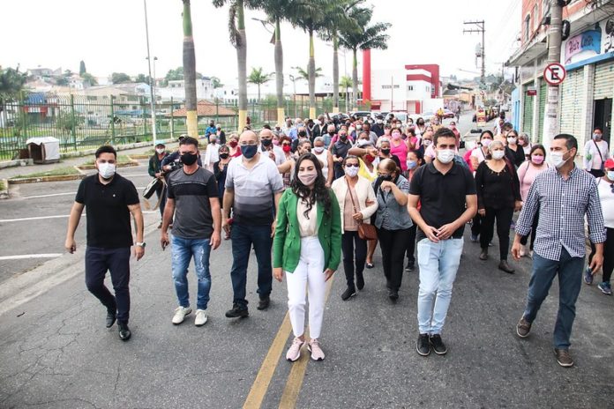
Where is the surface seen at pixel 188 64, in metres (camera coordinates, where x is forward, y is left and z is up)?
(23.81, 5.28, 6.22)

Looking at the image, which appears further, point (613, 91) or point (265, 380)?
point (613, 91)

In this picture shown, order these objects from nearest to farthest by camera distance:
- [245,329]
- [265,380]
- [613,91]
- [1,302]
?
[265,380]
[245,329]
[1,302]
[613,91]

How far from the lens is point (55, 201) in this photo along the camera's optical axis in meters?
13.2

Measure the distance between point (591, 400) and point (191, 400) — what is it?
2.87 meters

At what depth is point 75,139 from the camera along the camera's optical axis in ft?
76.1

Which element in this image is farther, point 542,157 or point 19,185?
point 19,185

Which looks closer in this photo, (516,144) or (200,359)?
(200,359)

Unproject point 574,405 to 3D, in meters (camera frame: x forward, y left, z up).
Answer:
(3.77, -1.89, -1.41)

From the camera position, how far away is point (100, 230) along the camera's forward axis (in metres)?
5.07

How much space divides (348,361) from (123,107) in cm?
2485

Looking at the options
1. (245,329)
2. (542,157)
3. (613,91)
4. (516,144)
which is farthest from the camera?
(613,91)

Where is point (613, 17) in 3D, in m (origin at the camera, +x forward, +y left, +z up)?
(14.50, -8.31, 5.08)

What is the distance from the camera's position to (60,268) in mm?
7852

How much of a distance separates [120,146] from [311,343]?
23.9 metres

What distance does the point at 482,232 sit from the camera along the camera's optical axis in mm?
7801

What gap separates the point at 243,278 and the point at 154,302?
1283mm

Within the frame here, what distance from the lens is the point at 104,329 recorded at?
538 centimetres

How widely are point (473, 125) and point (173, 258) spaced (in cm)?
5054

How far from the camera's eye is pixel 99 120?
81.1ft

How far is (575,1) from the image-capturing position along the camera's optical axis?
52.4 ft

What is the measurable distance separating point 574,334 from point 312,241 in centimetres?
270

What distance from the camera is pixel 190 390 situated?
4059 mm
